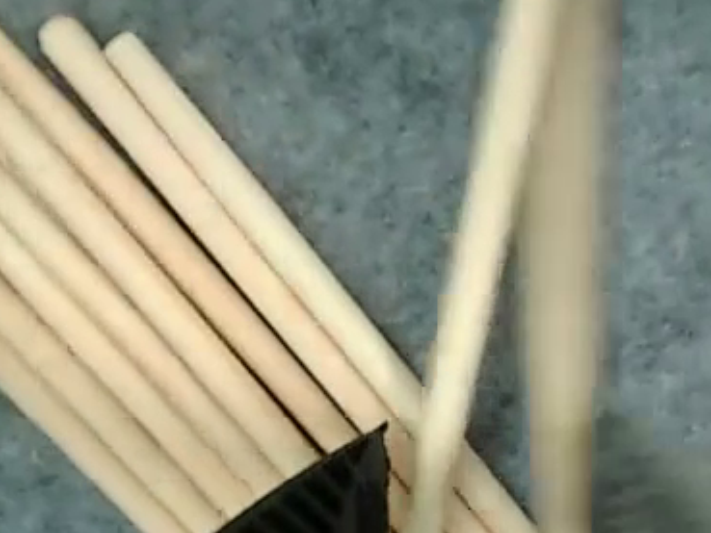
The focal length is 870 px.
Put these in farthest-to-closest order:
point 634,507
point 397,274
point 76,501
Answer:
point 76,501 → point 397,274 → point 634,507

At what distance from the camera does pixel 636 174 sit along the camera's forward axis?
111mm

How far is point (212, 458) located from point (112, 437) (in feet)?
0.052

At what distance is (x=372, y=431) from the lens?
12.1cm

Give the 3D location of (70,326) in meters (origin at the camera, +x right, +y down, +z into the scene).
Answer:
(-0.040, 0.009, 0.127)

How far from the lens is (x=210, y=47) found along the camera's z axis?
0.116 metres

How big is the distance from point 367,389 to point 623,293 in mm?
38

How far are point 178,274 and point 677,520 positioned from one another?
72mm

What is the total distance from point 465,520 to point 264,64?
0.071 m

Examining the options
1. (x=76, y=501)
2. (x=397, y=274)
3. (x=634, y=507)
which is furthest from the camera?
(x=76, y=501)

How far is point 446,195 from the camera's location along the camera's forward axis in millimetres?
117

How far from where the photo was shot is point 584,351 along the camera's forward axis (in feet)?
0.393

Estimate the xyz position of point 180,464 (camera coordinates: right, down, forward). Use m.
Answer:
(-0.026, 0.030, 0.131)

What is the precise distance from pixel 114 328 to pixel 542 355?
60 mm

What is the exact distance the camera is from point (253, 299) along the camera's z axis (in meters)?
0.123

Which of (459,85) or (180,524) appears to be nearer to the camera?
(459,85)

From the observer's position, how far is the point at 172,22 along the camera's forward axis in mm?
116

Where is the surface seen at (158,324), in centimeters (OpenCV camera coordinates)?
(-2.7, 0.8, 12.4)

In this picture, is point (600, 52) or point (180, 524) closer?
point (600, 52)

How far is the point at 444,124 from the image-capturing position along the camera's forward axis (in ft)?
0.374

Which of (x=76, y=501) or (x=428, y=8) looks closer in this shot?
(x=428, y=8)

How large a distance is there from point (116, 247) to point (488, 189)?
0.050m

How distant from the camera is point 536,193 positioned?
115 millimetres
